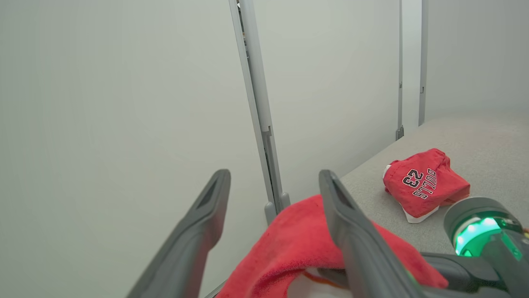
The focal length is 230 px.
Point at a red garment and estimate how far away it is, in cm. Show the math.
Pixel: (423, 183)
Edges: (414, 154), (436, 207)
Size in the image = √((436 − 414)² + (207 − 154)²) = 57 px
Real size ≈ 11.5 cm
Depth = focal length × real size ÷ size in the image = 230 × 11.5 ÷ 57 = 46.4 cm
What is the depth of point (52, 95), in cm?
40.9
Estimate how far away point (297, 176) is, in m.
0.915
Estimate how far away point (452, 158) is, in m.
0.647
